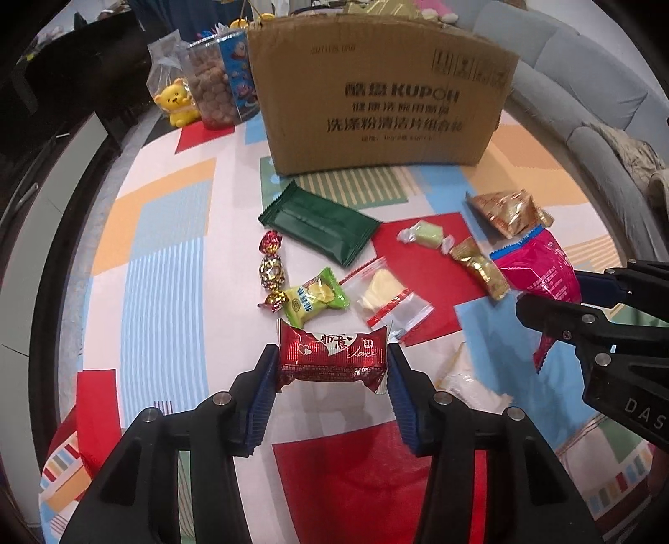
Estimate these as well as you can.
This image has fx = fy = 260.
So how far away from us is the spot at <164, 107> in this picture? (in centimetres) 28.3cm
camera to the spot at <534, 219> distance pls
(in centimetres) 18.0cm
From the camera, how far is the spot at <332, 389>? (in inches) 6.4in
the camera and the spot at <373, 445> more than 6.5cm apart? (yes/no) Yes
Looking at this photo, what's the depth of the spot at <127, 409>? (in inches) 6.0in
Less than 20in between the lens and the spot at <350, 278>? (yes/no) Yes
